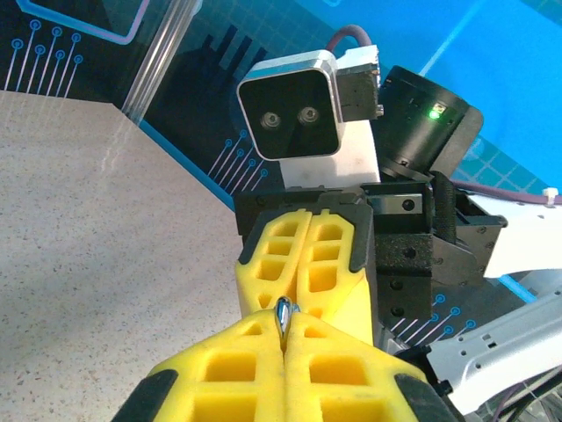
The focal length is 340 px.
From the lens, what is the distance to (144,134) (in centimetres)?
77.4

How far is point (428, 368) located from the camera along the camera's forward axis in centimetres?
37.4

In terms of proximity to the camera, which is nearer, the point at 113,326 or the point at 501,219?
the point at 501,219

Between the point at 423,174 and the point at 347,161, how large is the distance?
82 millimetres

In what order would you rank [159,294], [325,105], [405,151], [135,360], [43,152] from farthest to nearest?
[43,152], [159,294], [135,360], [405,151], [325,105]

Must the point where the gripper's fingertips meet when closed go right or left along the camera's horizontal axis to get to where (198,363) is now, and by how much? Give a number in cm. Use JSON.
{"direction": "left", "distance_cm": 1.8}

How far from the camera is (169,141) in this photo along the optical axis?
33.21 inches

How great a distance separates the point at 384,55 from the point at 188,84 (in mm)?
439

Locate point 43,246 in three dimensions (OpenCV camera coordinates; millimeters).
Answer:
(-275, 42, 392)

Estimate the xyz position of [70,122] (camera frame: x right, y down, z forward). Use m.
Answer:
(-0.392, -0.163, 0.631)

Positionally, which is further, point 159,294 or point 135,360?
point 159,294

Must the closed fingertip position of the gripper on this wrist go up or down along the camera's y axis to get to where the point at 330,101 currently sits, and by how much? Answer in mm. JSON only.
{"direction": "up", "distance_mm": 80}

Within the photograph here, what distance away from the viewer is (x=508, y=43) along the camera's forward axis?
561 millimetres

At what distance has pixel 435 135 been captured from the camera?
0.711ft

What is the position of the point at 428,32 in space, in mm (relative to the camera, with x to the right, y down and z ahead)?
(261, -315, 601)

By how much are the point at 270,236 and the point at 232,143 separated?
2.189ft

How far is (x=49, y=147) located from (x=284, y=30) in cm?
48.4

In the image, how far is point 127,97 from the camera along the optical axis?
81.9 cm

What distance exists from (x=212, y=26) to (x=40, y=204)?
20.70 inches

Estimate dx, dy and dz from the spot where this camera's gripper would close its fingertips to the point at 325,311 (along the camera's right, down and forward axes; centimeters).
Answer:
(1.3, -0.2, 1.7)

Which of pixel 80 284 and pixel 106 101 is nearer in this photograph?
pixel 80 284

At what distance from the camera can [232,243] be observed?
0.636 meters

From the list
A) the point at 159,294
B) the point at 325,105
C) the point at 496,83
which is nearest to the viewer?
the point at 325,105

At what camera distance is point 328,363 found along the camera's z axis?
7.1 cm

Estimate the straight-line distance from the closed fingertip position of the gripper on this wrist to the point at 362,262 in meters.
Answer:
0.042

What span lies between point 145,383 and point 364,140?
144 millimetres

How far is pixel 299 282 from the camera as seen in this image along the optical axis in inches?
4.80
